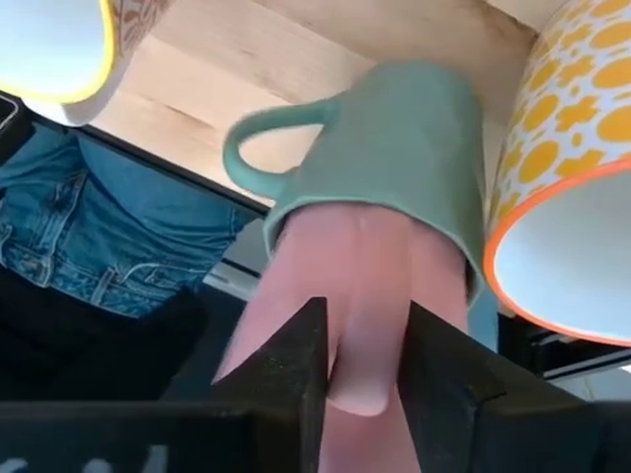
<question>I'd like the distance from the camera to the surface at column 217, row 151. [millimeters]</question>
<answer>294 millimeters</answer>
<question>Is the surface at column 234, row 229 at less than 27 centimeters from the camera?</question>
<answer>no</answer>
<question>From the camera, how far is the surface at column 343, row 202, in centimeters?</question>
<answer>14 centimeters</answer>
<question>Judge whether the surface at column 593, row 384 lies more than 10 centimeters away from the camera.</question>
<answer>yes</answer>
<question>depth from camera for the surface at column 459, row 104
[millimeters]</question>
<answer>178 millimeters</answer>
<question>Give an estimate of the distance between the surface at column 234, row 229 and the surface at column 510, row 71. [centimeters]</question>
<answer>41 centimeters</answer>
